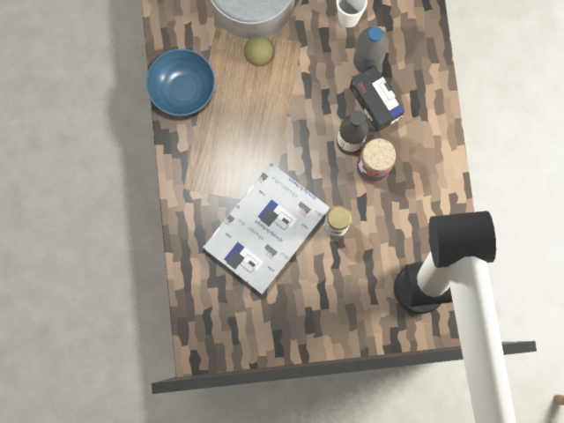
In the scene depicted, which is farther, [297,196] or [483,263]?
[297,196]

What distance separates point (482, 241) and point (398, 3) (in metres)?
0.86

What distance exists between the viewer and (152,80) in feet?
7.07

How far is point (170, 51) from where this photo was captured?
214.3cm

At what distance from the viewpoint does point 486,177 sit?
278.9 centimetres

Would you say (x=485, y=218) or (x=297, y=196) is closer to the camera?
(x=485, y=218)

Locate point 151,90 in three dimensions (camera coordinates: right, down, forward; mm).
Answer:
(-293, -272, 2146)

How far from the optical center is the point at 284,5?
2209mm

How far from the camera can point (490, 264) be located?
2.75 metres

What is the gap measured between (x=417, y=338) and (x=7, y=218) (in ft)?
4.29

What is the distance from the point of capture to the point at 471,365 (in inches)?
61.72

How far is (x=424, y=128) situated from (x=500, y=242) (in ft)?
2.37

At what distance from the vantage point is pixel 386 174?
82.09 inches

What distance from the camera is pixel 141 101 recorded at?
9.264 ft

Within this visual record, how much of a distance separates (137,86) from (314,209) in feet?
3.08

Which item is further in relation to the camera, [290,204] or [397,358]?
[290,204]

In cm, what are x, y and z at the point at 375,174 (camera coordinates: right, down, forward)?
(20.0, -7.8, 204.1)

